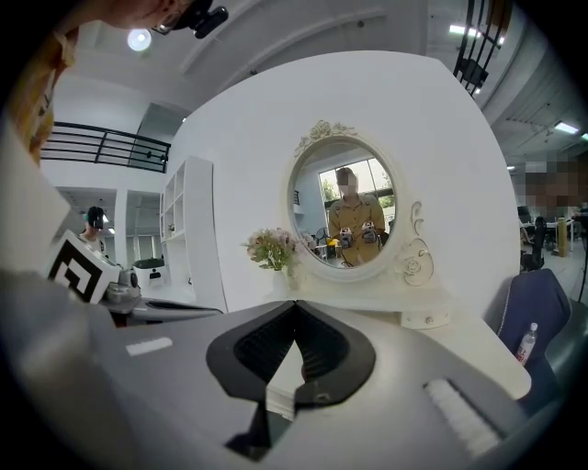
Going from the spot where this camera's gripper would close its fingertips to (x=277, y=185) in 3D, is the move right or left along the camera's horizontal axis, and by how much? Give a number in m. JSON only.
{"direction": "left", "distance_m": 0.088}

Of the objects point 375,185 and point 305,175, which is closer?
point 375,185

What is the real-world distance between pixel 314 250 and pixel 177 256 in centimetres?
153.5

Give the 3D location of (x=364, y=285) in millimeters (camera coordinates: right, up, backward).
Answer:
(272, -203, -495)

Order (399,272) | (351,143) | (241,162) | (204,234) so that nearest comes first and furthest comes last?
(399,272)
(351,143)
(241,162)
(204,234)

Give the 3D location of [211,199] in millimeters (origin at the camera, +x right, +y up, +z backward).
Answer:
(-720, 294, -1072)

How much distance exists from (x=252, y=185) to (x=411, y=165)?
798 mm

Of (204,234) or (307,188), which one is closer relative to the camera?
(307,188)

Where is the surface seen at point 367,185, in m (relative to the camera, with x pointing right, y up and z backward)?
(0.285, 0.188, -0.491)

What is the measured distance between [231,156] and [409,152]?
3.550ft

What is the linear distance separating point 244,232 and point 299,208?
0.403m

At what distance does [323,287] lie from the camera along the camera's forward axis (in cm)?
58.3

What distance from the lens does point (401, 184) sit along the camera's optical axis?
16.05 inches

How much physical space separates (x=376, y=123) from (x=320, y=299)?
758 millimetres

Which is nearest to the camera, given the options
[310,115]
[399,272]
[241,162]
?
[399,272]

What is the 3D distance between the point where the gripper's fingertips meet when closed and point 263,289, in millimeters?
757

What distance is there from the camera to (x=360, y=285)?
50.3 centimetres

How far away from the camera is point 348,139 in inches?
19.41

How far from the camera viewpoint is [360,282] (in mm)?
502

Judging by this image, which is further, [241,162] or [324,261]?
[241,162]

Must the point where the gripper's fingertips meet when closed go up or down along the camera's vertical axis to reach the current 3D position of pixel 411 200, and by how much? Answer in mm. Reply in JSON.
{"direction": "up", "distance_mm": 169}

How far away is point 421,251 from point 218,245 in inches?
49.29

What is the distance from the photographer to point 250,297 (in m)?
0.855

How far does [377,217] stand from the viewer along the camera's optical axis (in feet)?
1.575

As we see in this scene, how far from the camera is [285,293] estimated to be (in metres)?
0.568

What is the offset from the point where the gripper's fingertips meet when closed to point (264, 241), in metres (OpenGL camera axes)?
(-0.121, 0.019, -0.451)

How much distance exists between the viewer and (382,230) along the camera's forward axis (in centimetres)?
46.9
